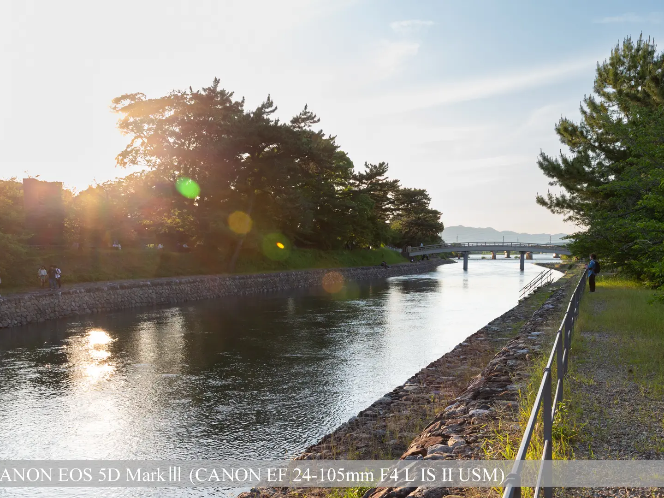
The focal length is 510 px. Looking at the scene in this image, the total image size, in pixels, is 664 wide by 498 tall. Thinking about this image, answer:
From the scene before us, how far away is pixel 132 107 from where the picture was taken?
123 feet

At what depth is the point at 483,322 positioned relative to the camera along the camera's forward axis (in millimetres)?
22296

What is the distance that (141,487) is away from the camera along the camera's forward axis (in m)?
7.35

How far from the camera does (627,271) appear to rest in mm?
22315

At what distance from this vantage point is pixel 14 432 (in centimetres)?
956

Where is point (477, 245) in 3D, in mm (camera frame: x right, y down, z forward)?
(20605, -498, 71339)

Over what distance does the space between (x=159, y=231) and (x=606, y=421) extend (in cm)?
3665

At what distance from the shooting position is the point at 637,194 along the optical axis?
18142 mm

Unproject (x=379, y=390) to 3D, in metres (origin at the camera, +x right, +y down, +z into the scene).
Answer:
(1.10, 3.28, 11.76)

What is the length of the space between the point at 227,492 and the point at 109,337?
1372cm

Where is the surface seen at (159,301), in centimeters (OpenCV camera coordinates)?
(-997, 305, 2986)

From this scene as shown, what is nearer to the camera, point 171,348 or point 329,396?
point 329,396

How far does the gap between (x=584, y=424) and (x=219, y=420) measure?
665 cm

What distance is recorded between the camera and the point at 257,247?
40.3 meters

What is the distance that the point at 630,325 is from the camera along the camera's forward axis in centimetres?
1208

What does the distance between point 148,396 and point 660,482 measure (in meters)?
10.2

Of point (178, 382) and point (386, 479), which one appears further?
point (178, 382)

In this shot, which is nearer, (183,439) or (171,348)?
(183,439)

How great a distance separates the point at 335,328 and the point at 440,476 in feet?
52.6

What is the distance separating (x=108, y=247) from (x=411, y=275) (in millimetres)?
36422

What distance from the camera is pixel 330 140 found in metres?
50.2

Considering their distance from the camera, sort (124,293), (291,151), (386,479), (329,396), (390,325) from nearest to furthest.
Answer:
1. (386,479)
2. (329,396)
3. (390,325)
4. (124,293)
5. (291,151)

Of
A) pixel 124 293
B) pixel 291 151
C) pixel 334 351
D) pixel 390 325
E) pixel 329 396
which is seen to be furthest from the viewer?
pixel 291 151
